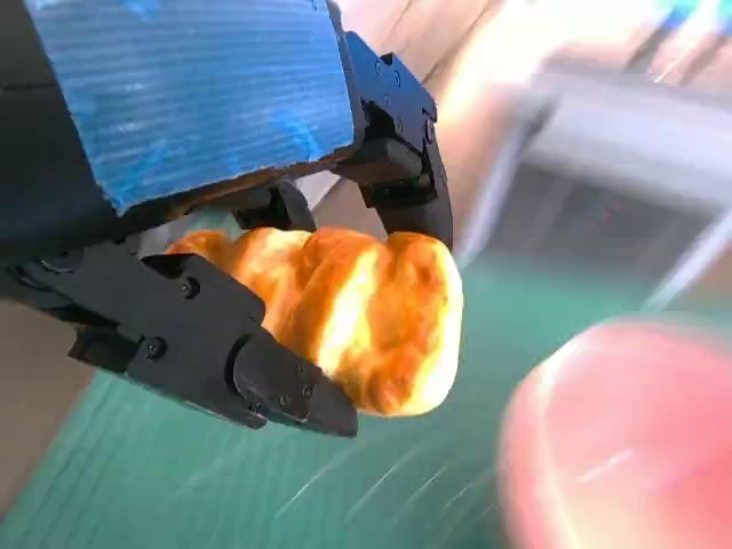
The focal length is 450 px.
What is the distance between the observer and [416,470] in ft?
0.94

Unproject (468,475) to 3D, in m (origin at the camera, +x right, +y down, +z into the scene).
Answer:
(0.068, 0.129, 0.292)

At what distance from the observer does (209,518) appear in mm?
242

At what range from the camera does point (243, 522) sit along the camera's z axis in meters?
0.24

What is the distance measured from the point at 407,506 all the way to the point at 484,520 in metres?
0.05

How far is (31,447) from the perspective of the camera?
0.25 meters

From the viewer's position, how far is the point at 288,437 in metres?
0.29

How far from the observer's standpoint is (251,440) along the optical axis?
0.924 feet

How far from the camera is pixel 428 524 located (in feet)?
0.85

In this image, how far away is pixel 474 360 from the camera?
37.9 cm

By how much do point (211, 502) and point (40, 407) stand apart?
12.5 cm

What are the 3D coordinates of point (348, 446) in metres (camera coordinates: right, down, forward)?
(-0.011, 0.110, 0.290)

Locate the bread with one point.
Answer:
[366,315]
